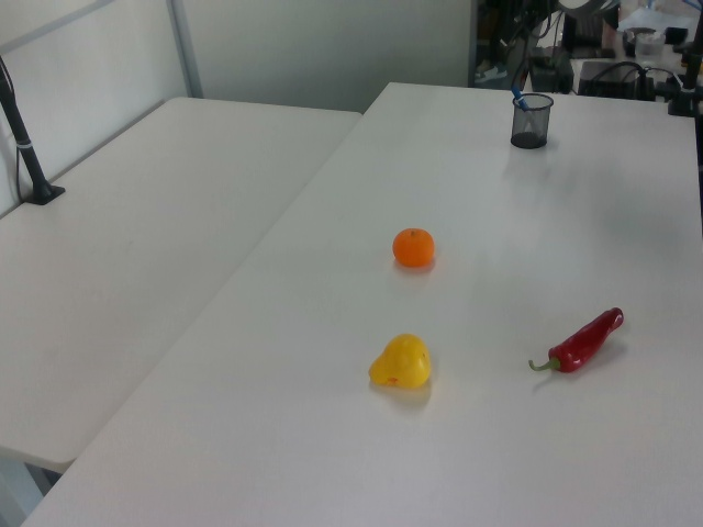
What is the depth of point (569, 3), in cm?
106.8
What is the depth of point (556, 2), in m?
1.223
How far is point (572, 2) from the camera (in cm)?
106.3
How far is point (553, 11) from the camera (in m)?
1.245
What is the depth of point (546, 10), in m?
1.239
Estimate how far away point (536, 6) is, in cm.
123.9
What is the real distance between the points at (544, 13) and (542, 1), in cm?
2.8
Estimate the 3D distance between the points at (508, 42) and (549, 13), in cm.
9.0
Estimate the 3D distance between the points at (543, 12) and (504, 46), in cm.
10.6
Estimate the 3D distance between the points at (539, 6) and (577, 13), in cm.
17.5
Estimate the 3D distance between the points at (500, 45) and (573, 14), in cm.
26.1
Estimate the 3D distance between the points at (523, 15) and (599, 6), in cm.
23.5
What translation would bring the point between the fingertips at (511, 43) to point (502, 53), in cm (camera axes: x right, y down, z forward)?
-2.3, 2.7, -2.1
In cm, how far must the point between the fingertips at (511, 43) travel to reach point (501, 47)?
5.0
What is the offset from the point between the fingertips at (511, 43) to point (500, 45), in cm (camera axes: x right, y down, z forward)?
-3.1, 1.7, -3.7
